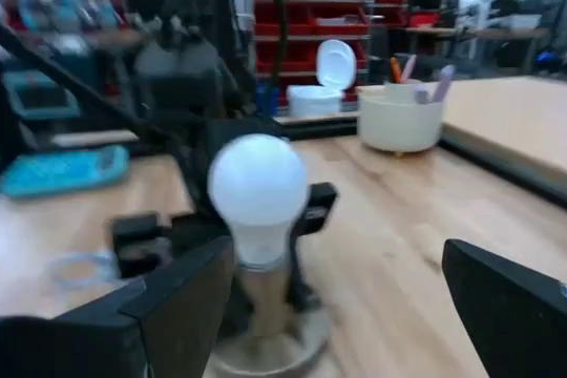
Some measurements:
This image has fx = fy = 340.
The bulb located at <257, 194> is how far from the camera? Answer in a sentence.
The range from the camera to the bulb located at <257, 194> is 18 cm.
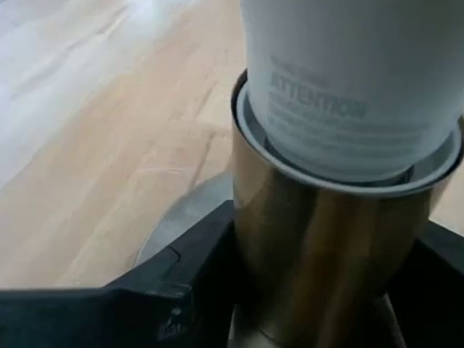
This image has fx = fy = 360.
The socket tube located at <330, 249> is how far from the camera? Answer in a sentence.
The range from the camera to the socket tube located at <330, 249> is 6 cm.
